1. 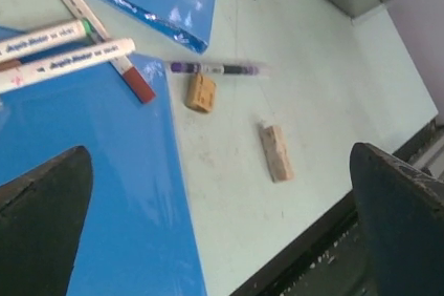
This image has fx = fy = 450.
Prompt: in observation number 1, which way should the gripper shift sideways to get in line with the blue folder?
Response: Left

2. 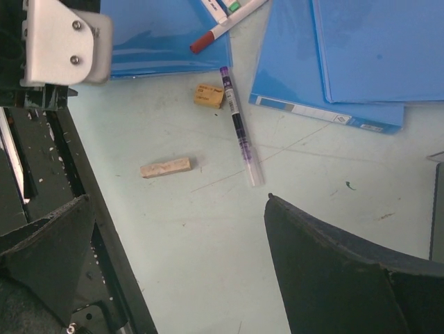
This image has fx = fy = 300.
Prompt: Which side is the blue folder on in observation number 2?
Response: Right

